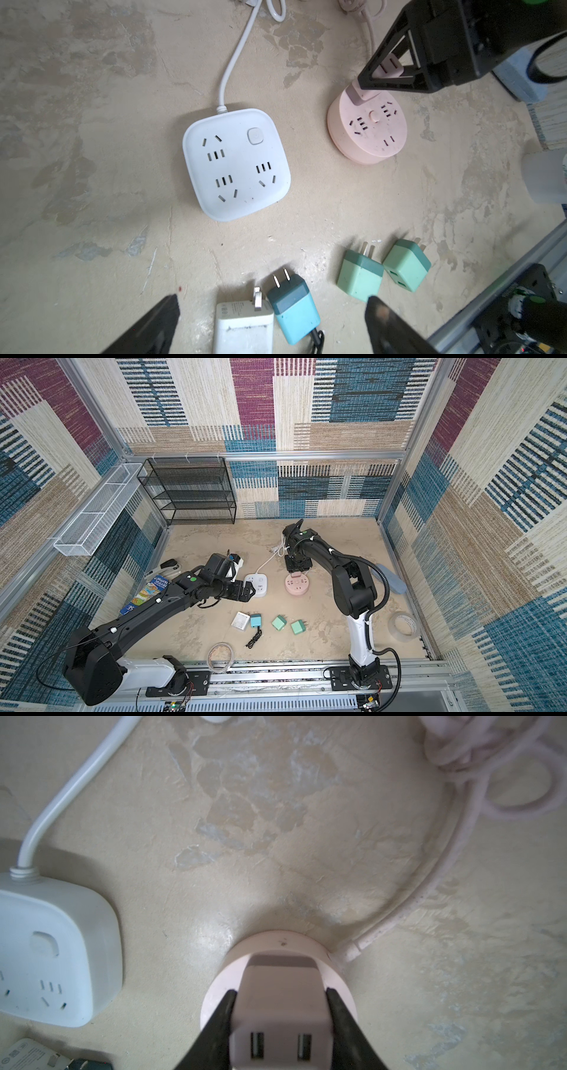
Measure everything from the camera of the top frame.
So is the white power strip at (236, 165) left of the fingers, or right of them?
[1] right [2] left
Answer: 2
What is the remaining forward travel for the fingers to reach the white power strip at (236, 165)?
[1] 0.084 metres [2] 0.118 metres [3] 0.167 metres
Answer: 2
